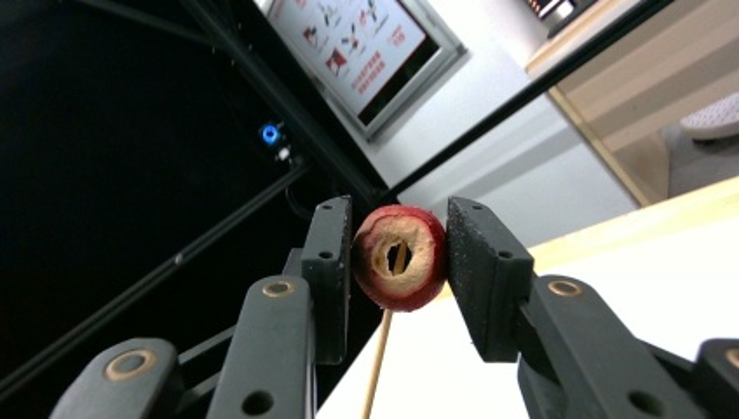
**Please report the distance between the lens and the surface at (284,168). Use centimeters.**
177.0 centimeters, roughly.

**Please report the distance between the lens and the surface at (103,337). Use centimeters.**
113.8 centimeters, roughly.

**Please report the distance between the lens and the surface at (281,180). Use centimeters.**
171.6 centimeters, roughly.

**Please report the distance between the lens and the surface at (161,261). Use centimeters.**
130.8 centimeters, roughly.

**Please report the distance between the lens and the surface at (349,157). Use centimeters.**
190.1 centimeters, roughly.

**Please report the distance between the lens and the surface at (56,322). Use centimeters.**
109.3 centimeters, roughly.

